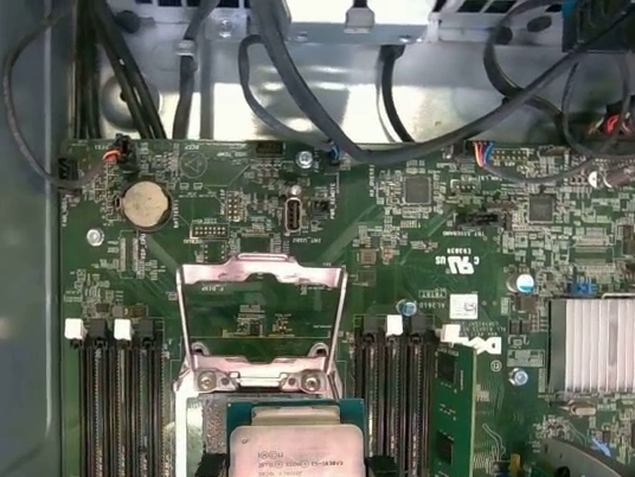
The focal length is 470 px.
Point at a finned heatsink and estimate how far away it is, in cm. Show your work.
Location: (601, 337)
Edges: (601, 299), (601, 392)
Apparent size = 392 - 299 = 93 px
Actual size ≈ 4.2 cm
Depth = focal length · actual size / apparent size = 470 · 4.2 / 93 = 21.2 cm
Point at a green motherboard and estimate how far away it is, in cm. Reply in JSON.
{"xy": [451, 248], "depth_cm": 21.6}
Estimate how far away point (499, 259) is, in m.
0.217
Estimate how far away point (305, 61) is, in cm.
22.6
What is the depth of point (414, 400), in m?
0.213
